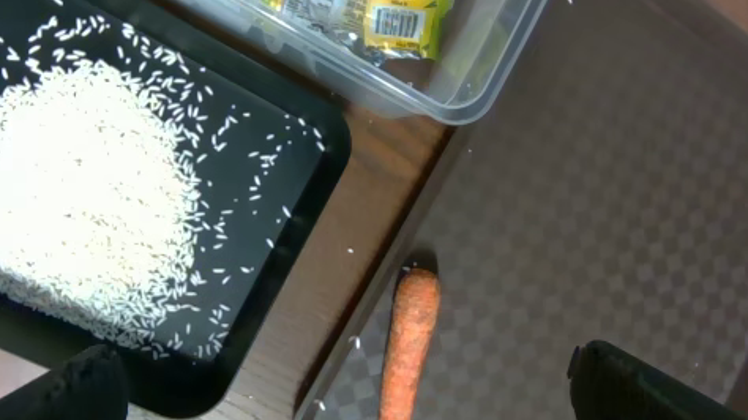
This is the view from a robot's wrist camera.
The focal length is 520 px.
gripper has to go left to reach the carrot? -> no
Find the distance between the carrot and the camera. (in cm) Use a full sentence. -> The estimated depth of the carrot from the camera is 30.2 cm.
